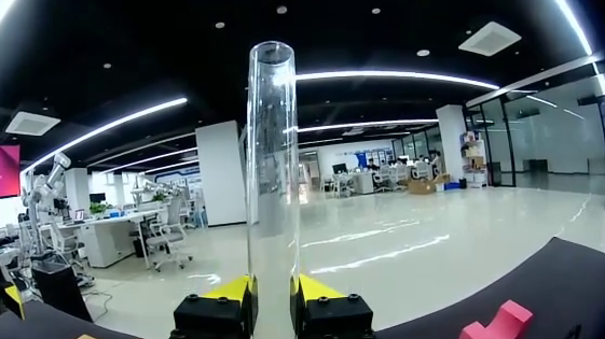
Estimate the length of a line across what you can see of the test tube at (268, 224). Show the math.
Actual span ≈ 2.1 cm
Edge pixels: (248, 224), (298, 224)
Apparent span = 298 − 248 = 50 px
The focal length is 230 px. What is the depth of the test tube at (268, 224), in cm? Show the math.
Distance = focal length × actual span / apparent span = 230 × 2.1 / 50 = 9.7 cm
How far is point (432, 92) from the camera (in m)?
4.180
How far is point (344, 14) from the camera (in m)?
2.036
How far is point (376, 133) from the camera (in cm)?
528.0
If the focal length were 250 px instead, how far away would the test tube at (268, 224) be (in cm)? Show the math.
Distance = focal length × actual span / apparent span = 250 × 2.1 / 50 = 10.5 cm
